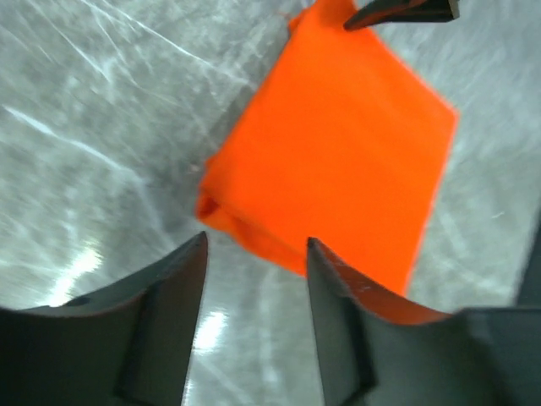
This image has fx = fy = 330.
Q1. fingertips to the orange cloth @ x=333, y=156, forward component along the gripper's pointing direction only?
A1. 140 mm

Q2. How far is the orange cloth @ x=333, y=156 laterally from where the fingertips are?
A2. right 61 mm

